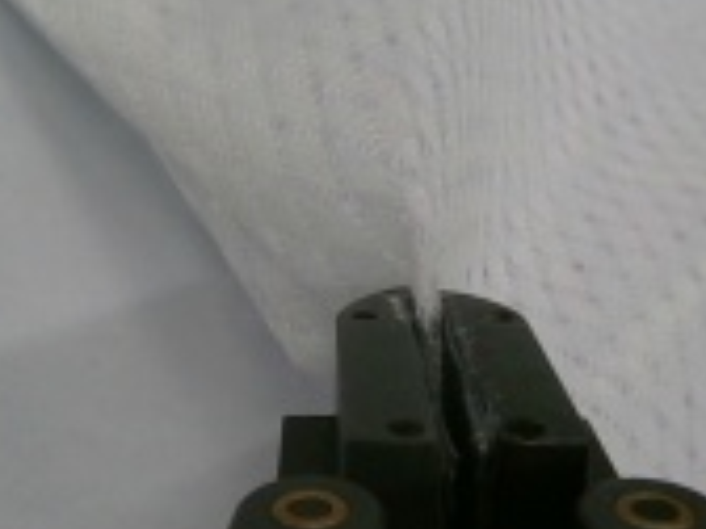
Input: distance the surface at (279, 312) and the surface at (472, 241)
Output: About 3.8 cm, straight-line.
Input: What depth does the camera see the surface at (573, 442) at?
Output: That's 8.0 cm.
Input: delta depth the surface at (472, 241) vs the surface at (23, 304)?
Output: The surface at (472, 241) is farther by 2.5 cm.
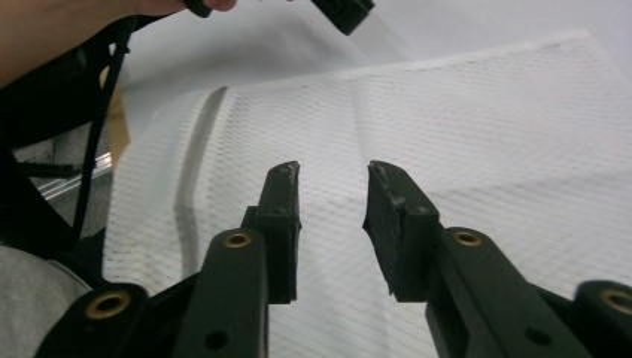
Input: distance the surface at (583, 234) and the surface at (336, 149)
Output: About 16.4 cm, straight-line.
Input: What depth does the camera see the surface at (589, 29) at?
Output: That's 27.8 cm.
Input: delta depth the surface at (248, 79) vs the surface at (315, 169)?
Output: The surface at (248, 79) is farther by 7.9 cm.
